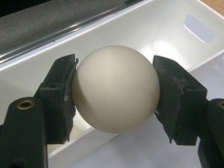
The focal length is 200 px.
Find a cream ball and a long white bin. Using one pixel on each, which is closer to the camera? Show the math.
Cream ball: at (115, 89), depth ≈ 8.1 cm
Long white bin: at (155, 29), depth ≈ 28.8 cm
Compare the depths: 8.1 < 28.8
Closer: cream ball
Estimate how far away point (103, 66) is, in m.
0.086
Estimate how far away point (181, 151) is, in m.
0.224
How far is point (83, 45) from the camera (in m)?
0.225
